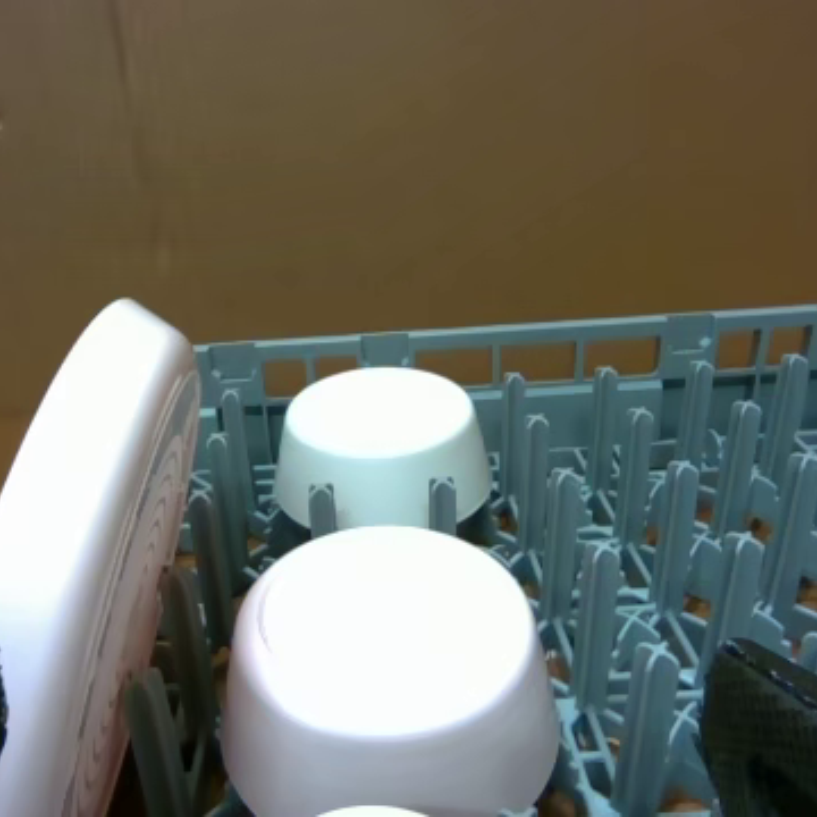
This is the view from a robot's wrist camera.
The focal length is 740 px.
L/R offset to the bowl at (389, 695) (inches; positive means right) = +0.4
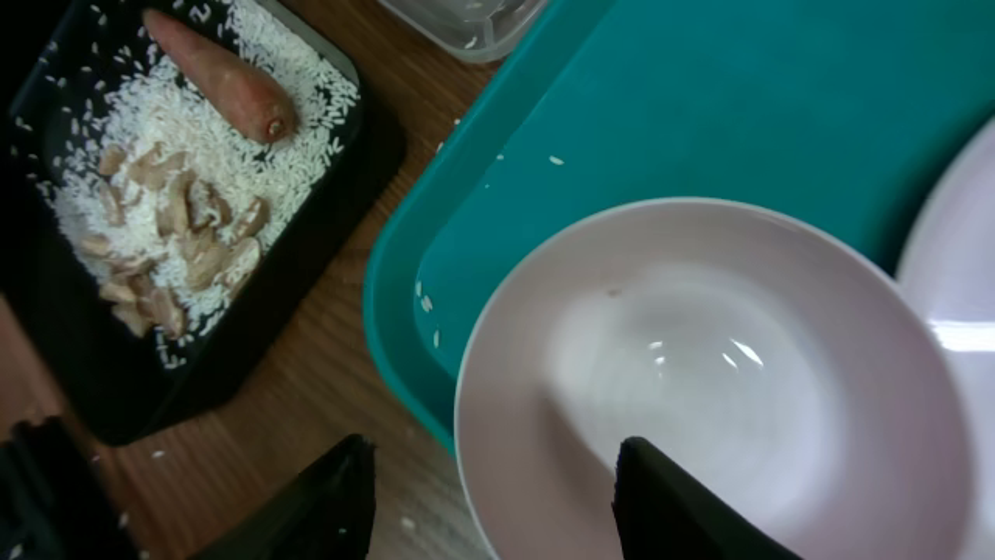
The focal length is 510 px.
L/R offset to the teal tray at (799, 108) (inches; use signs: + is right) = +3.9
